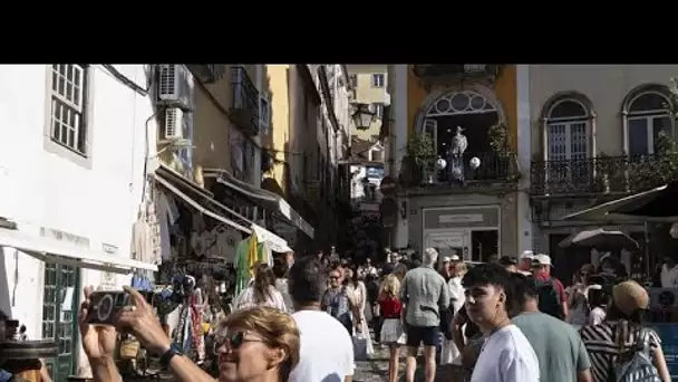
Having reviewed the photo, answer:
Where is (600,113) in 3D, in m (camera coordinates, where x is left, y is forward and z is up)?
(-6.91, 25.88, 2.05)

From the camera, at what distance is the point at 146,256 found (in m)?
14.5

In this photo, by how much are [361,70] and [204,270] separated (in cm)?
4908

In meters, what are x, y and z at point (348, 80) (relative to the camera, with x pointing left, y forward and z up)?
(-0.58, 60.03, 6.74)

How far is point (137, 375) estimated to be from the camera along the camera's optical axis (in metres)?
13.1

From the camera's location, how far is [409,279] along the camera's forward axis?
11336mm

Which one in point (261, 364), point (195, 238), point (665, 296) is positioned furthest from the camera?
point (195, 238)

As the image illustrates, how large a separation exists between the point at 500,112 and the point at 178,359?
79.5ft

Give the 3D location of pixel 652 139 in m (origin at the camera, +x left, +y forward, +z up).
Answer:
(-8.15, 25.41, 1.35)

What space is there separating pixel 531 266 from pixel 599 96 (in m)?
15.9

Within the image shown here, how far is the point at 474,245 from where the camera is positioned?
26406 millimetres

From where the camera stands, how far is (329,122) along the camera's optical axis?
155ft

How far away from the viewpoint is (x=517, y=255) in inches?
1010

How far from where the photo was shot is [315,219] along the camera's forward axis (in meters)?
35.2

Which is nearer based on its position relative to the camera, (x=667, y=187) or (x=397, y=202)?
(x=667, y=187)

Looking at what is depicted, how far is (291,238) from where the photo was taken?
98.5 ft

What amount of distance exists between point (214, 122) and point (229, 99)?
1340 mm

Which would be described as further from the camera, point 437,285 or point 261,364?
point 437,285

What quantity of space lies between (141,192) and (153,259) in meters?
1.13

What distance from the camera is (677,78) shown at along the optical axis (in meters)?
20.5

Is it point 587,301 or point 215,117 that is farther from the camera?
point 215,117

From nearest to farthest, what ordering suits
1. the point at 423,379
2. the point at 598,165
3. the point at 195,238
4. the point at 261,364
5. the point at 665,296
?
the point at 261,364 → the point at 665,296 → the point at 423,379 → the point at 195,238 → the point at 598,165

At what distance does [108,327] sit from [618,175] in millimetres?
23122
